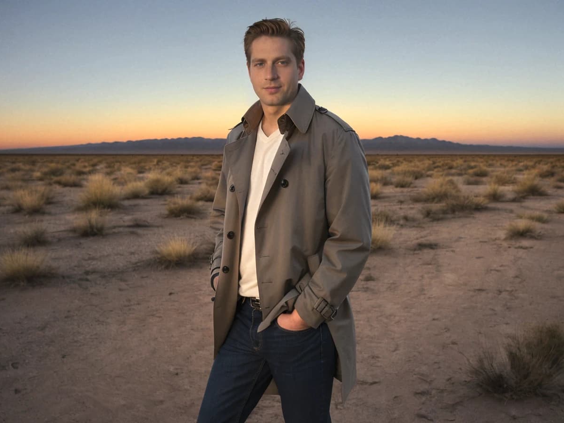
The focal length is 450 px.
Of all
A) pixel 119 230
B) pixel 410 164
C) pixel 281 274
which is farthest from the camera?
pixel 410 164

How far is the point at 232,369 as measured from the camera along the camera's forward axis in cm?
181

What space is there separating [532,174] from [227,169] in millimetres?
22294

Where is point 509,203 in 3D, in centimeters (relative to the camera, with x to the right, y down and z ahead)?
(684, -23, 1360)

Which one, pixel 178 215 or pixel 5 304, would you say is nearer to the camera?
pixel 5 304

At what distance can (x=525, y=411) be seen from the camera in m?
3.36

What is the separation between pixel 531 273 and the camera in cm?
667

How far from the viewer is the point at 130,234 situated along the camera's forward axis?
9459 millimetres

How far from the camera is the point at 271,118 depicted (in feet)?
6.22

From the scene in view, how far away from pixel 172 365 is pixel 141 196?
12020mm

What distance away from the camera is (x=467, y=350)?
4.33 m

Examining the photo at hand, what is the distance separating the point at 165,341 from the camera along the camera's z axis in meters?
4.70

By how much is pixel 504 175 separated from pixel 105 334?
20442mm

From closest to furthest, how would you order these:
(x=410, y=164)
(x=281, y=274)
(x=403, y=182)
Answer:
(x=281, y=274) < (x=403, y=182) < (x=410, y=164)

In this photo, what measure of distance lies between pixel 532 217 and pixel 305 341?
10423 mm

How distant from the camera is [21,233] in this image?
8583mm

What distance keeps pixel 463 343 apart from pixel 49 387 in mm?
3802

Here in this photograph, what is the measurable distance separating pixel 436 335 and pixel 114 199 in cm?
1038

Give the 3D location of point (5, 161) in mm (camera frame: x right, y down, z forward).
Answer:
(-29650, -5350, 48546)

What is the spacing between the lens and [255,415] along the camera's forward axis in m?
3.51

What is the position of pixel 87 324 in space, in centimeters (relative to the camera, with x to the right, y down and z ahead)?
(-218, 126, 506)

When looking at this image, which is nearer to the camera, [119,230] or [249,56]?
[249,56]
